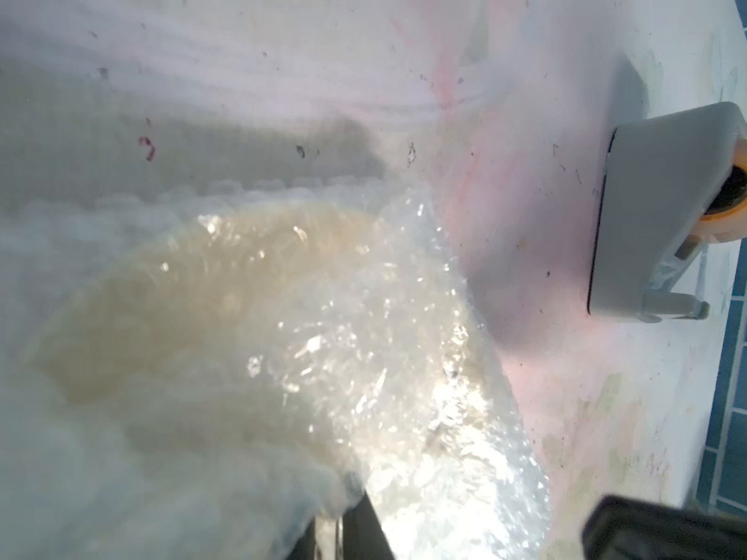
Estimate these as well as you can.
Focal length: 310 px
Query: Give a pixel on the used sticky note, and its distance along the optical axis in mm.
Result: The camera can't see the used sticky note from here.
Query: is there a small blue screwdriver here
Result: nope
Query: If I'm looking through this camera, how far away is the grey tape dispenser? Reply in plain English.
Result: Along the camera's viewing axis, the grey tape dispenser is 173mm out.
